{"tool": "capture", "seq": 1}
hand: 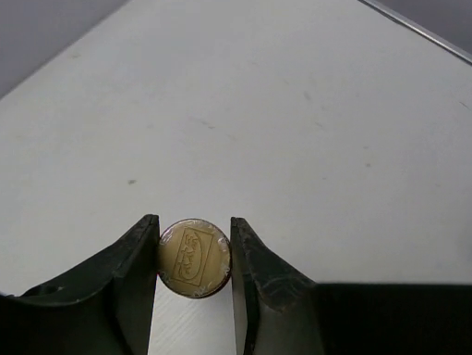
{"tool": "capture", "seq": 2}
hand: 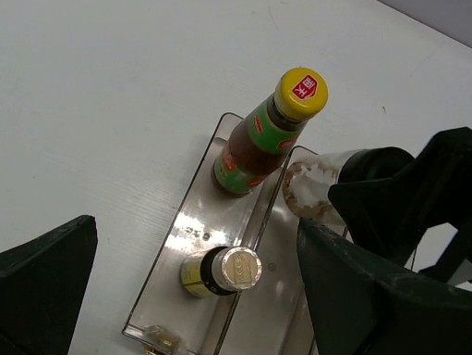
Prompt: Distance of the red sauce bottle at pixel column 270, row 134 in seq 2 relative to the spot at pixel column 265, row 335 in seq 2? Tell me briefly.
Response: About 21.9 centimeters apart.

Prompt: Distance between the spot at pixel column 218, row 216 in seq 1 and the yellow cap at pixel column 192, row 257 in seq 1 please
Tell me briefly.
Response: 26.4 centimeters

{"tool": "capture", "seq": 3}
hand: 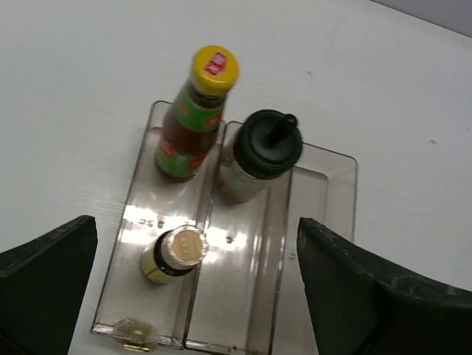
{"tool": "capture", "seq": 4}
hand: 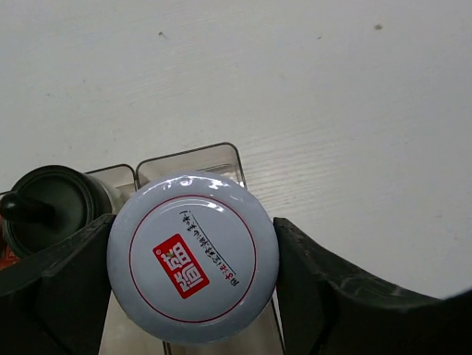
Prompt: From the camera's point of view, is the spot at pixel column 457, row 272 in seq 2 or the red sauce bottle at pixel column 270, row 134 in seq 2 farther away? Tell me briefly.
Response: The red sauce bottle at pixel column 270, row 134 in seq 2 lies farther out.

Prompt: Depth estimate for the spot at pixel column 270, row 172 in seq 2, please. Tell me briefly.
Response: Roughly 32.9 centimeters.

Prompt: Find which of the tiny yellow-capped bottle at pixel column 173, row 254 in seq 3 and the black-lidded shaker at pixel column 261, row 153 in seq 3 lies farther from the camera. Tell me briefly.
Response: Looks like the black-lidded shaker.

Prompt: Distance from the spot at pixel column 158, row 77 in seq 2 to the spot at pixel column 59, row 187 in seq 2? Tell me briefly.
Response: Looks like 16.9 centimeters.

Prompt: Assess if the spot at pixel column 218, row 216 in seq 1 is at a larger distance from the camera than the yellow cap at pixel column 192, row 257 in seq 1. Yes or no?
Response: Yes.

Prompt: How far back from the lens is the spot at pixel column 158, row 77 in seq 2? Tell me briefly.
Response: Approximately 42.3 centimeters.

